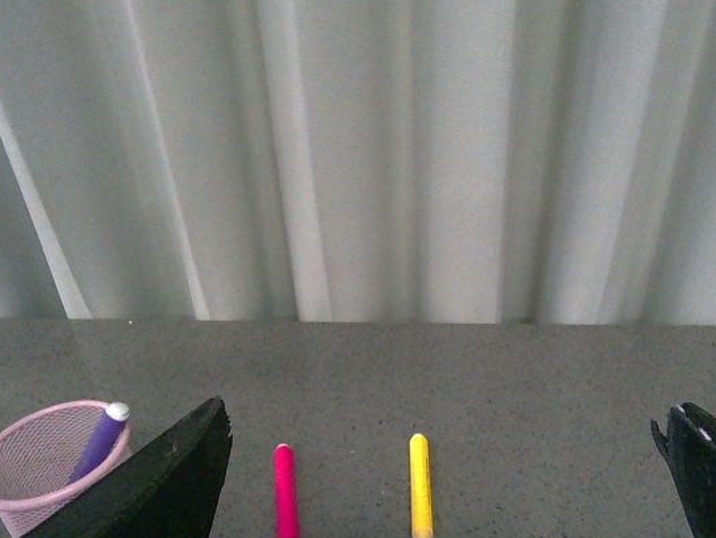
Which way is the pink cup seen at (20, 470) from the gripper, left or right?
left

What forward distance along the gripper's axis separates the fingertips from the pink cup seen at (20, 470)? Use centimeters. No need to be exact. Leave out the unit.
17

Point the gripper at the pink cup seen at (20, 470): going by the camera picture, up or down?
down

